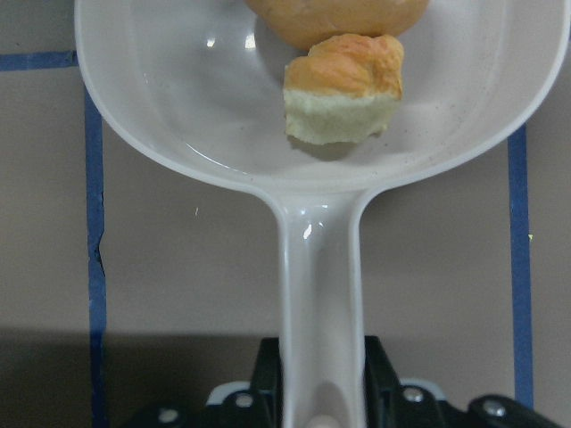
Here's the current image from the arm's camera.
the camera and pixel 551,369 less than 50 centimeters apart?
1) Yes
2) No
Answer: 1
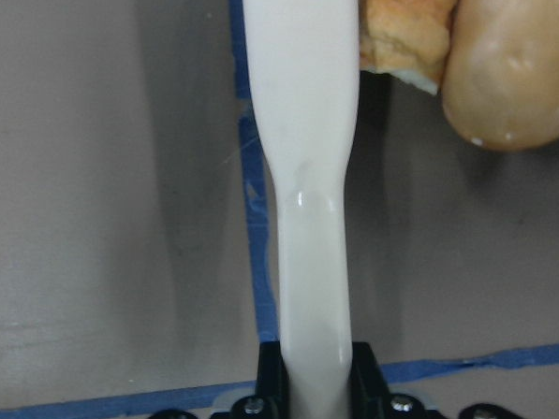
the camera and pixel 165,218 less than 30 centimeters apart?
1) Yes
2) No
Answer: 1
